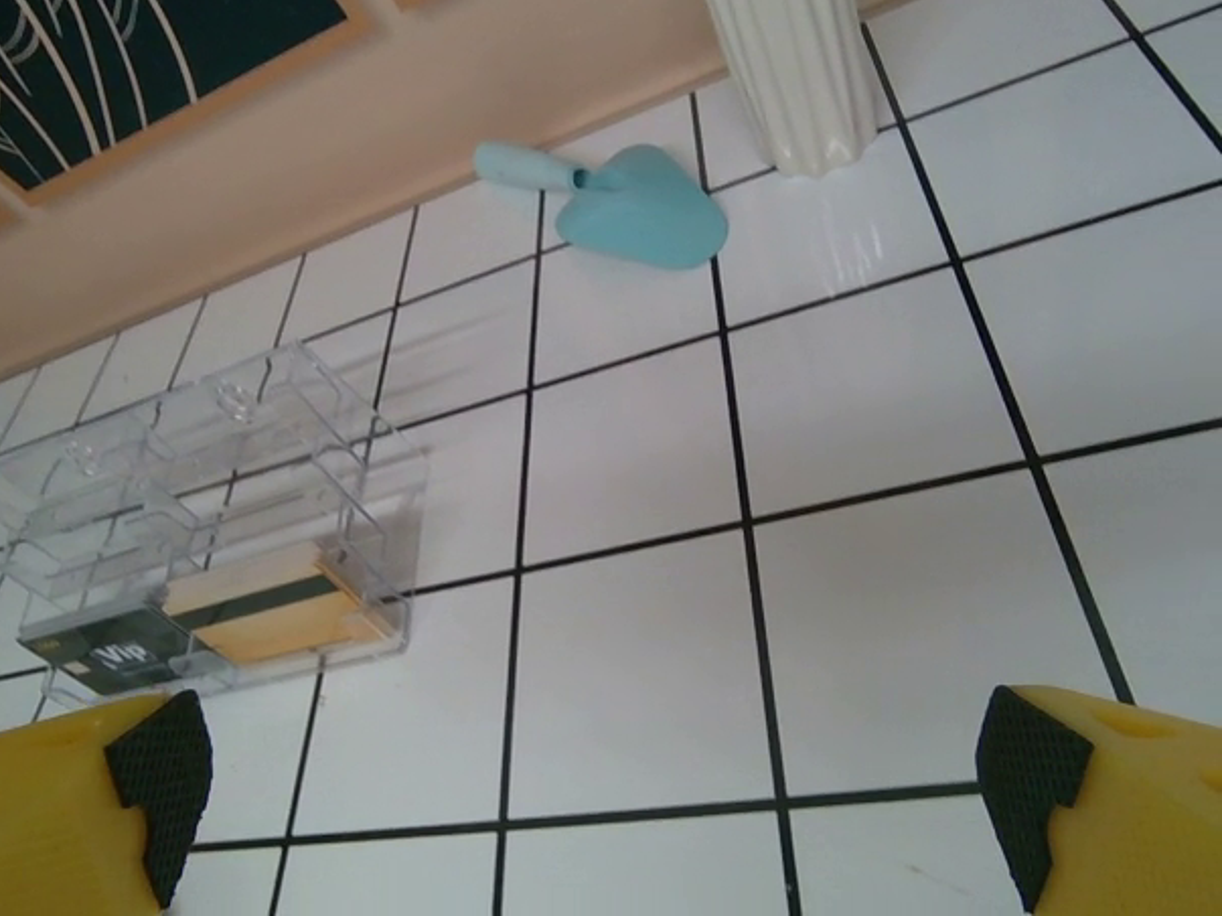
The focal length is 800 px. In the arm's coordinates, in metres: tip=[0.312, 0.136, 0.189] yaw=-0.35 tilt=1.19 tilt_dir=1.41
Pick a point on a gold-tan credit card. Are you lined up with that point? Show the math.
Gold-tan credit card: at (270, 613)
Spot straight below the gripper: below the image
Gap right in the image ≈ -0.215 m
Gap up in the image ≈ 0.127 m
Image right, in the arm's axes = (cos(yaw), sin(yaw)) = (cos(-0.35), sin(-0.35)) = (0.939, -0.343)
Image up, in the arm's axes = (-sin(yaw), cos(yaw)) = (0.343, 0.939)
Move = gap right × image right + gap up × image up = -0.215 × (0.939, -0.343) + 0.127 × (0.343, 0.939) = (-0.158, 0.193) m
New position = tip + move = (0.312, 0.136) + (-0.158, 0.193) = (0.154, 0.329) m
Distance to move = √((-0.158)² + 0.193²) = 0.249 m
Lined up (within 0.02 m)? 0.249 ≥ 0.02, so no
